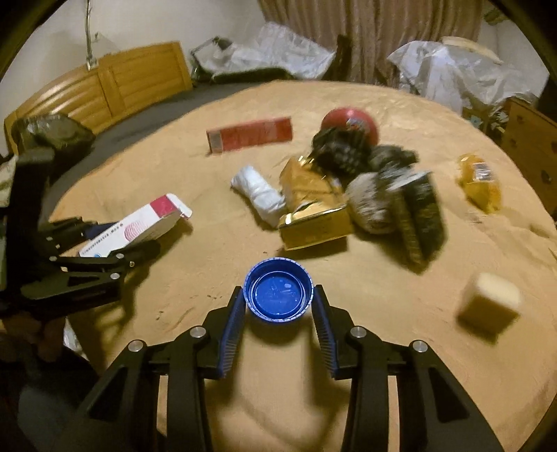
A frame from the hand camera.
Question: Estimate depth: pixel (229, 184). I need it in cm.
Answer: 26.0 cm

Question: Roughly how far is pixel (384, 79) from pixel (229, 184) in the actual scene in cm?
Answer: 251.6 cm

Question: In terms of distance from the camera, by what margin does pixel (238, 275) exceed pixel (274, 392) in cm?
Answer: 6.2 cm

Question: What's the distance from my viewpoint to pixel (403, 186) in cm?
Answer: 13.7 cm

